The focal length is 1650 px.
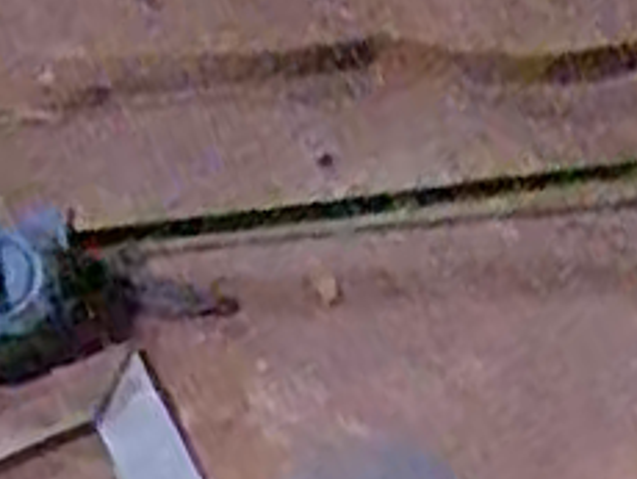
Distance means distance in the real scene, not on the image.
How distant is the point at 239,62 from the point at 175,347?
143 mm

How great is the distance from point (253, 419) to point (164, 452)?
0.163ft

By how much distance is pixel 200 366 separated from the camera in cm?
69.1

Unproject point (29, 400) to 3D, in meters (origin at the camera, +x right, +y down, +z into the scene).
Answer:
(-0.117, 0.065, 0.683)

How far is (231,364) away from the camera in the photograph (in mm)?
692

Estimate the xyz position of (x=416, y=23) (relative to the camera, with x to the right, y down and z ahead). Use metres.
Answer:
(0.049, -0.108, 0.827)

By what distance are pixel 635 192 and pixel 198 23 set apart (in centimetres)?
19.9

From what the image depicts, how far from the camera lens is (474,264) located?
68.6 cm

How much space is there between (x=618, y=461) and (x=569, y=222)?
0.11m

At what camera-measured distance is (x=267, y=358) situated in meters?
0.69

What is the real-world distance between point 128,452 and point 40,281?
89mm

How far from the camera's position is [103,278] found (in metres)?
0.71

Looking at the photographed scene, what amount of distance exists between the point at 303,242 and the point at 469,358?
0.300ft

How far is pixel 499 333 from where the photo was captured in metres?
0.66

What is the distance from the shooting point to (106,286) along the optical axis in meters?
0.71

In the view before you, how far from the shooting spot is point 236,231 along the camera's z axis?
717 mm

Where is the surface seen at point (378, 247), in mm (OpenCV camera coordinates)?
(25, 3, 694)

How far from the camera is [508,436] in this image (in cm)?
63.2
